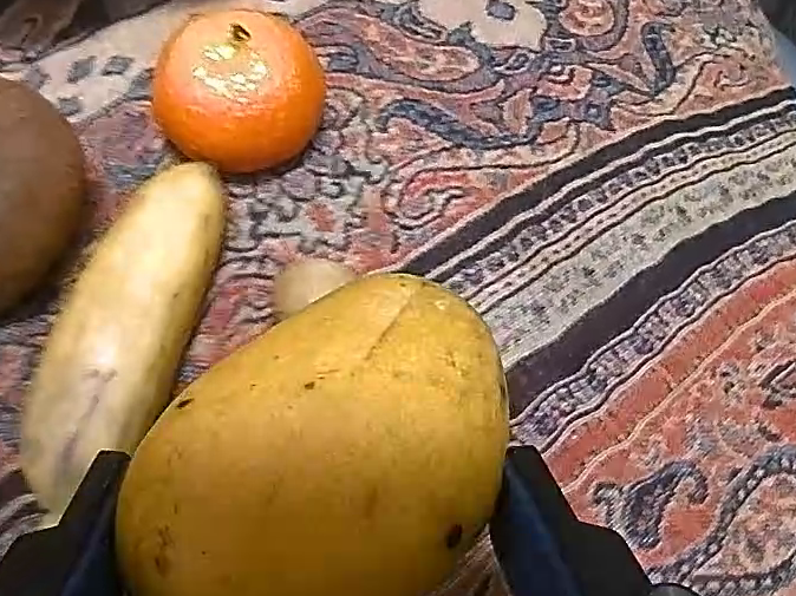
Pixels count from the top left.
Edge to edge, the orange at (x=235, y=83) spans 5 centimetres.
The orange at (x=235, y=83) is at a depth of 18 centimetres.
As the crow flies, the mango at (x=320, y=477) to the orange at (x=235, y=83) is 12 centimetres.
